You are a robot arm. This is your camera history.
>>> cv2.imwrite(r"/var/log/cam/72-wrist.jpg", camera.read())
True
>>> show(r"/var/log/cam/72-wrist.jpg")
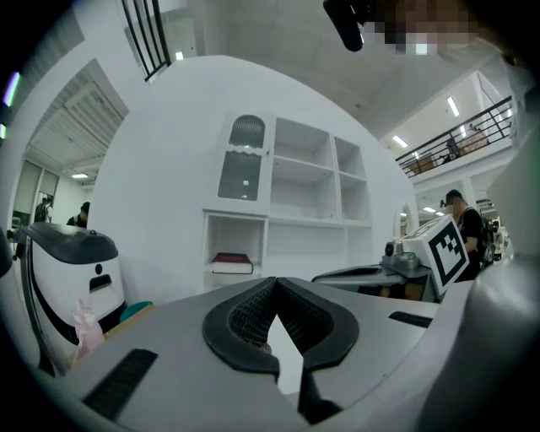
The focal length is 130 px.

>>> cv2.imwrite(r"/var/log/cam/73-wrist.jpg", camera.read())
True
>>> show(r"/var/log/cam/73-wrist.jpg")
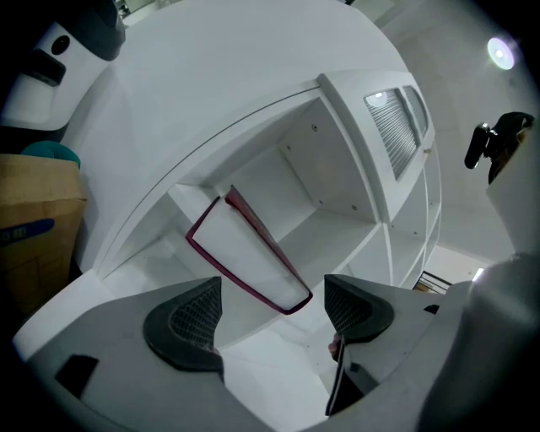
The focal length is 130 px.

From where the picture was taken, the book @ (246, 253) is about 10 centimetres away.
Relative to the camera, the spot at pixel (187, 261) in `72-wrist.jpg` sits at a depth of 66 centimetres.
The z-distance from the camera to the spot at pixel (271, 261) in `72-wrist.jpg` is 79 centimetres.
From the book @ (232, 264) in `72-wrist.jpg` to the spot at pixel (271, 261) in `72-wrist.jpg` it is 37 centimetres.
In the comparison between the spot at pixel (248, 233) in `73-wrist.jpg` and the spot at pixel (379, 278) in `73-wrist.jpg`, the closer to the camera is the spot at pixel (248, 233) in `73-wrist.jpg`.
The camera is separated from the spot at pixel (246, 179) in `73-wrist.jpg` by 36 centimetres.
